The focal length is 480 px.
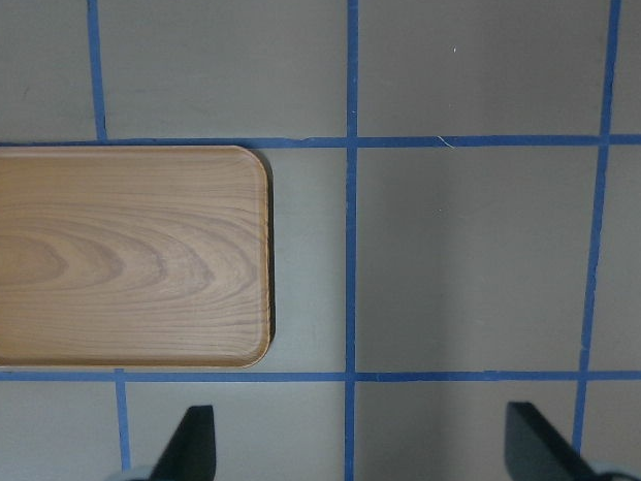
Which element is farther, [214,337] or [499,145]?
[214,337]

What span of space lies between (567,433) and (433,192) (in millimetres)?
296

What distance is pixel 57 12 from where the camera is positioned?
1.464ft

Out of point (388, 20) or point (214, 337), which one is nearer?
point (388, 20)

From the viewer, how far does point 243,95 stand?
456mm

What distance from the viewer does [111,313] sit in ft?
1.603

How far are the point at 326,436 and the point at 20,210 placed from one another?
0.388 meters

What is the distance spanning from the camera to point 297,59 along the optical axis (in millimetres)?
450

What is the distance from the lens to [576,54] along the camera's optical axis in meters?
0.446

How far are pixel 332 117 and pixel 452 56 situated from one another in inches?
4.90

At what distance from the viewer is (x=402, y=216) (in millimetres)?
472

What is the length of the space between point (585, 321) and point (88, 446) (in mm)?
540

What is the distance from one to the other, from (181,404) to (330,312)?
0.188 metres

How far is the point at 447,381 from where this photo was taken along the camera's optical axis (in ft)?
1.633

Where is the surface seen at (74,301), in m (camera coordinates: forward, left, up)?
(0.487, 0.251, -0.063)

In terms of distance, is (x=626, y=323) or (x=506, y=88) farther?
(x=626, y=323)

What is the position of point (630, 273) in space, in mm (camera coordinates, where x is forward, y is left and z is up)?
(477, -309, -33)

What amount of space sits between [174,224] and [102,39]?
0.605 feet

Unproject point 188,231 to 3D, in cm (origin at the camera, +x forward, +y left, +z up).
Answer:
(47.5, 13.1, 0.9)

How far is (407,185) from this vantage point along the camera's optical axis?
46.7 cm

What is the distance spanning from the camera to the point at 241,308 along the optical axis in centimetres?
48.5
